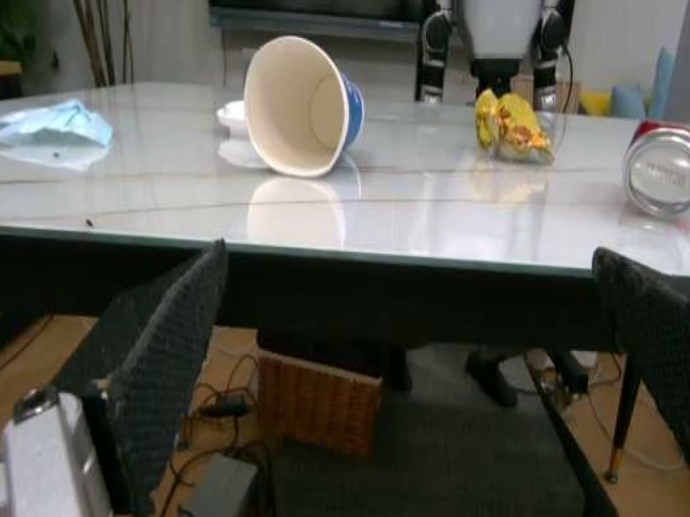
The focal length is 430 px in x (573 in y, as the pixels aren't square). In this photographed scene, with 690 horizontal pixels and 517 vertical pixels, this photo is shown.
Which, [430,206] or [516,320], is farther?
[430,206]

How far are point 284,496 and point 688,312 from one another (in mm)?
1096

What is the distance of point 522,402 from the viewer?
1271 millimetres

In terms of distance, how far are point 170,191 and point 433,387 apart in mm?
1136

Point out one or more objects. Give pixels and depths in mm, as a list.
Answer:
- cup (301, 103): 360 mm
- can (667, 167): 289 mm
- wicker basket (323, 404): 1053 mm

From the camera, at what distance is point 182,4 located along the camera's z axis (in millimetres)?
2451

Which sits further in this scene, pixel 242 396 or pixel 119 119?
pixel 242 396

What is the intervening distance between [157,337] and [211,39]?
2.696 meters

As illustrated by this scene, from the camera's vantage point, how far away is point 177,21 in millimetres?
2476

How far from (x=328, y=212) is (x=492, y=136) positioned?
263 mm

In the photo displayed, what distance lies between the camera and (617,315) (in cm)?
11.0

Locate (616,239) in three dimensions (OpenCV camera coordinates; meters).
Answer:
(0.181, -0.009, 0.271)

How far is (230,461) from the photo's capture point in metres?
1.141

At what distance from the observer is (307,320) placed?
0.256 metres

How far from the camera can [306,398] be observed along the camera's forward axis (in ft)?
3.451

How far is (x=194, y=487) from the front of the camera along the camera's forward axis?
3.520 feet

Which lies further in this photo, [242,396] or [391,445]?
[242,396]

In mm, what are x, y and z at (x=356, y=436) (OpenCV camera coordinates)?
(31, 337, 1074)
